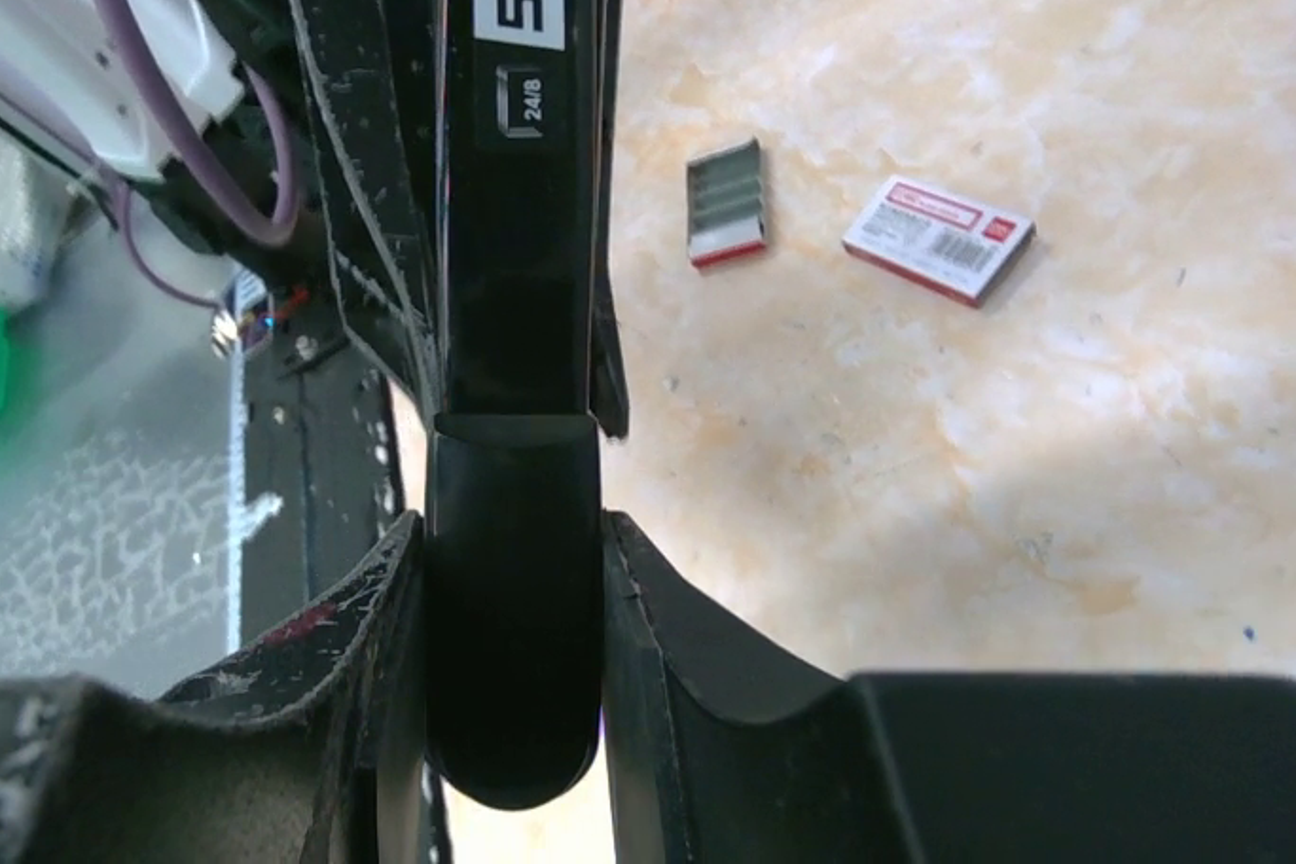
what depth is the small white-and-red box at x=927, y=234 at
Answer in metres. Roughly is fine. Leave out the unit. 0.35
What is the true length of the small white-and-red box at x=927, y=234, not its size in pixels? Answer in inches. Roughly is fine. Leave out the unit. 3
